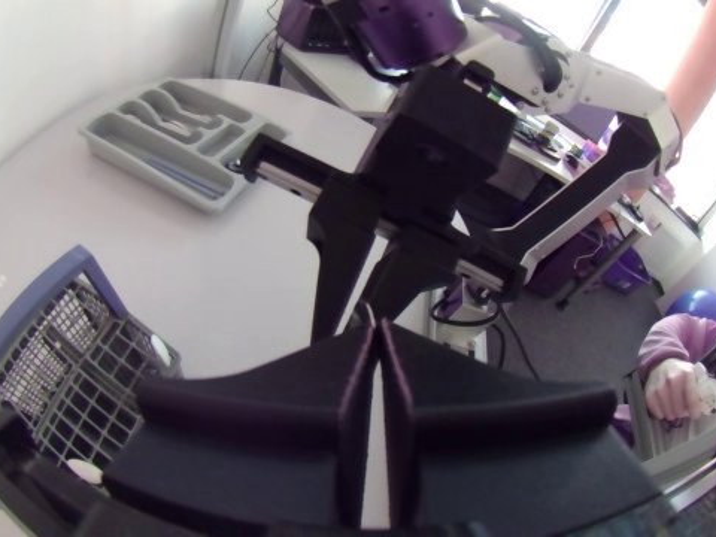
Prompt: The spot at pixel 619,331 nearer to the lens than the spot at pixel 352,261?
A) Yes B) No
Response: B) No

Prompt: For this photo, is the spot at pixel 263,273 or the spot at pixel 418,87 closer to the camera?
A) the spot at pixel 263,273 B) the spot at pixel 418,87
Response: B) the spot at pixel 418,87

Prompt: How far back from the spot at pixel 404,111 is the spot at pixel 297,290 along the optical axis?
A) 57 centimeters B) 91 centimeters C) 36 centimeters
Response: C) 36 centimeters

Prompt: How far back from the lens is the spot at pixel 218,270?
A) 10 centimeters B) 90 centimeters C) 44 centimeters D) 21 centimeters
Response: C) 44 centimeters

